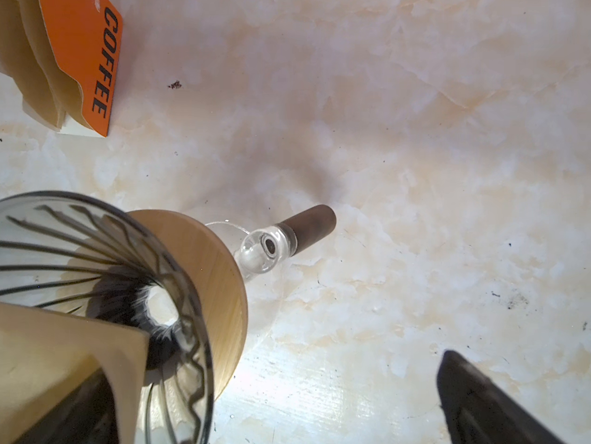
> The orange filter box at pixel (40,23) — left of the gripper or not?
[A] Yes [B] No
[A] Yes
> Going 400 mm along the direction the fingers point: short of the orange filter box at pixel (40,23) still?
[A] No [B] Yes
[A] No
